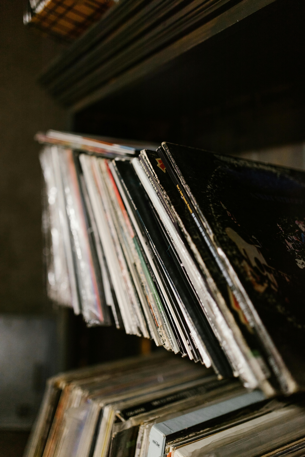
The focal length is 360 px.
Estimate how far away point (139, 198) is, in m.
0.54
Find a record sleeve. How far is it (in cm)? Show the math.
Position in the image: (197, 281)
Edge pixels: (135, 158), (252, 387)
Size in the image = √((252 - 135)² + (387 - 158)²) = 257 px
Actual size ≈ 29.5 cm
Distance = focal length × actual size / size in the image = 360 × 29.5 / 257 = 41.3 cm
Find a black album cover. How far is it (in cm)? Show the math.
Position in the image: (201, 247)
Edge pixels: (147, 150), (275, 382)
Size in the image = √((275 - 147)² + (382 - 150)²) = 265 px
Actual size ≈ 31.5 cm
Distance = focal length × actual size / size in the image = 360 × 31.5 / 265 = 42.8 cm
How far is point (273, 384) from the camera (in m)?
0.35
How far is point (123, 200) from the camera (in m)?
0.57
